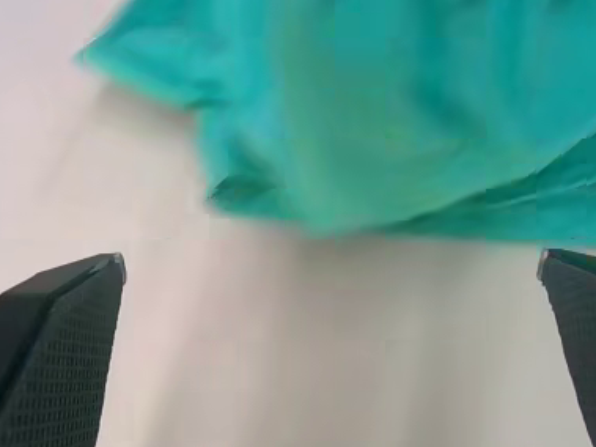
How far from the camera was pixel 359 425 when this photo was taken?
18.5 cm

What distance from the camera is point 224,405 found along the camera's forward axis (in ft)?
0.64

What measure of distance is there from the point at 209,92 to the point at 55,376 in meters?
0.18

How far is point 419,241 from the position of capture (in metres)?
0.21

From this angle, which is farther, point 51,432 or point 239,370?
point 239,370

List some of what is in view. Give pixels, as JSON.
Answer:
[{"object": "shorts", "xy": [489, 41]}]

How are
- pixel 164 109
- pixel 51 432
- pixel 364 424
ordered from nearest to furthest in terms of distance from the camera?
pixel 51 432 → pixel 364 424 → pixel 164 109

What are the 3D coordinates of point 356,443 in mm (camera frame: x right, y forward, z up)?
(17, 183, -65)

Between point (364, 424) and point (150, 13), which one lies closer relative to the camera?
point (364, 424)

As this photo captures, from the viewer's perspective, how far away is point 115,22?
0.871 feet

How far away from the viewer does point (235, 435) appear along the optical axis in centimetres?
19.0

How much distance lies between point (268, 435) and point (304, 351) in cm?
2.8

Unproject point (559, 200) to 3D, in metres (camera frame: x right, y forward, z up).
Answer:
(0.084, 0.200, 0.007)

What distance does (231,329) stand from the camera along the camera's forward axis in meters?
0.21

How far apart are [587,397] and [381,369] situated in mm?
104

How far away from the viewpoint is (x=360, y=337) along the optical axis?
0.649 ft

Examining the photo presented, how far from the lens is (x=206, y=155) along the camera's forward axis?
0.716 feet

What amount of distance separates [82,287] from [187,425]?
0.12 m
